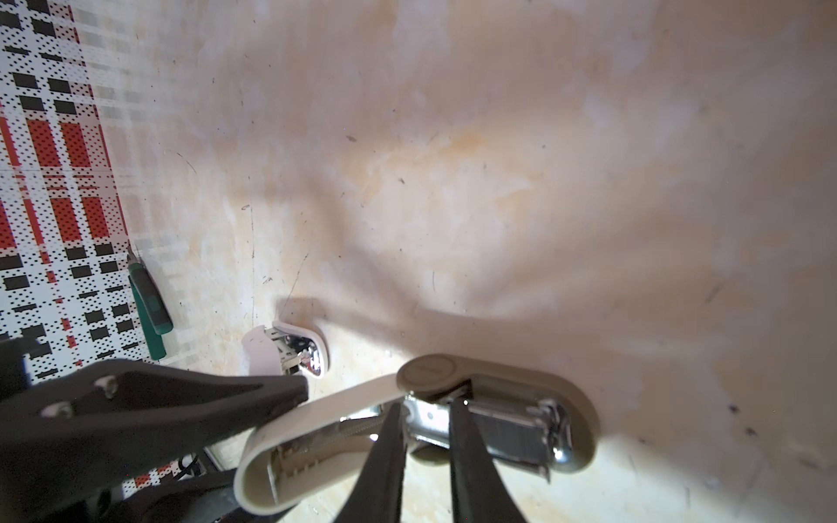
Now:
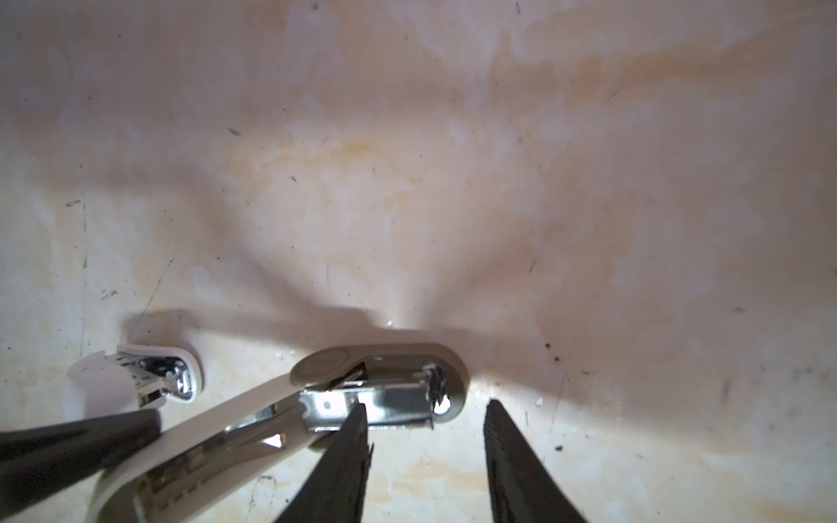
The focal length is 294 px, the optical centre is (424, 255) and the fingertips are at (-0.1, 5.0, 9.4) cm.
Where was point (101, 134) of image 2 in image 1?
[260, 151]
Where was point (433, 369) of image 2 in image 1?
[553, 406]
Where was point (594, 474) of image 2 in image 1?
out of view
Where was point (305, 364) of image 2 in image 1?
[410, 368]
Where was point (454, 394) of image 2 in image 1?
[579, 444]
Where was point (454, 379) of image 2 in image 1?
[579, 425]
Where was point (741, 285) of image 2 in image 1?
out of view
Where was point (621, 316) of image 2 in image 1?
out of view
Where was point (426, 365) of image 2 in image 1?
[543, 400]
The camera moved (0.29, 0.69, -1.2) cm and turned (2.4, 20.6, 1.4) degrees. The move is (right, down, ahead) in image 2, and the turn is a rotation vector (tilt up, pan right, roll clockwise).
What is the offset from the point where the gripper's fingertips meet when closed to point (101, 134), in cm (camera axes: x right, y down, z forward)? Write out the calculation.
Match in image 1: (260, 151)
Lens distortion: small
Corrected for the turn = (260, 151) rotated by (-2.4, -20.6, -1.4) degrees = (78, 138)
Shift in x = 78 - 101 = -23 px
Pixels from centre = 78 - 424 = -346 px
Depth = (focal length * move right - pixels from centre * move ahead) / shift = (294 * 0.29 - (-346) * (-1.2)) / (-23) = (85.26 - 415.2) / (-23) = -329.94 / (-23) = 14.3 cm
Right of the camera ≈ -15.8 cm
Down from the camera ≈ -5.6 cm
Offset = (right, down, depth) - fingertips = (-15.8, -5.6, 14.3) - (-0.1, 5.0, 9.4) = (-15.7, -10.6, 4.9) cm
Between the fingers? no
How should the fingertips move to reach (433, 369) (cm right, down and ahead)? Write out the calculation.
Match in image 1: (553, 406)
Lens distortion: small
Corrected for the turn = (553, 406) rotated by (-2.4, -20.6, -1.4) degrees = (445, 406)
Shift in y = 406 - 369 = 37 px
Pixels from centre = 406 - 255 = 151 px
Depth = (focal length * move down - pixels from centre * move ahead) / shift = (294 * 0.69 - 151 * (-1.2)) / 37 = (202.86 - (-181.2)) / 37 = 384.06 / 37 = 10.4 cm
Right of the camera ≈ 0.3 cm
Down from the camera ≈ 3.8 cm
Offset = (right, down, depth) - fingertips = (0.3, 3.8, 10.4) - (-0.1, 5.0, 9.4) = (0.4, -1.2, 1.0) cm
Between the fingers? maybe
